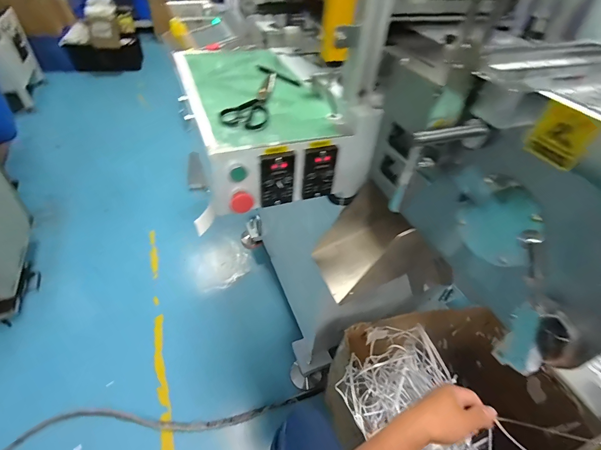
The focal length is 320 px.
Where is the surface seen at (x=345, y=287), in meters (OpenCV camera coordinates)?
(0.092, 0.128, 0.660)

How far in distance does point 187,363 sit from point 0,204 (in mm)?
967

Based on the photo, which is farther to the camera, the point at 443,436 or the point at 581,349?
the point at 443,436

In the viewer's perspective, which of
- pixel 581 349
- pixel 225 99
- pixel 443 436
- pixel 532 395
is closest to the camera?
pixel 581 349

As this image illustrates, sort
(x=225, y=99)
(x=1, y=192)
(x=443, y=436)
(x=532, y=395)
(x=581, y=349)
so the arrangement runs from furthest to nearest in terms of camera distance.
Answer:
(x=1, y=192), (x=532, y=395), (x=225, y=99), (x=443, y=436), (x=581, y=349)

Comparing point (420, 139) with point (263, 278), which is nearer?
point (420, 139)

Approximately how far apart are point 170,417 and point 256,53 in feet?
3.902

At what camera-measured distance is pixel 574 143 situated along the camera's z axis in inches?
11.30

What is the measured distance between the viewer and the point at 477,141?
0.385 m

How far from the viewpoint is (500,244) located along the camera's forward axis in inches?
15.48

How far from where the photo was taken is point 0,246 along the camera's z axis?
1.203 m

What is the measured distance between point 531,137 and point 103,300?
185.7 cm

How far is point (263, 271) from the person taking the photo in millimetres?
1607

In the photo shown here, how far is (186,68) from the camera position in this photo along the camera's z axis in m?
0.735

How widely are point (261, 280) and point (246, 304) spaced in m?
0.140

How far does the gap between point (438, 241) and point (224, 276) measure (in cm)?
128.1

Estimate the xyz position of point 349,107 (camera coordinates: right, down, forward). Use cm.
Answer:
(8.5, -20.3, 55.9)

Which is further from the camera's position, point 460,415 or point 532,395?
point 532,395

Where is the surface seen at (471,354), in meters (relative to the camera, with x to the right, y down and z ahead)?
(0.519, 0.394, 0.979)

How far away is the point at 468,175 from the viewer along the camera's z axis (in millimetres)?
415

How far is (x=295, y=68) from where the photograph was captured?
0.818 m

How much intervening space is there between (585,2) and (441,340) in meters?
0.903

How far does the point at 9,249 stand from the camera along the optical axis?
1252 millimetres
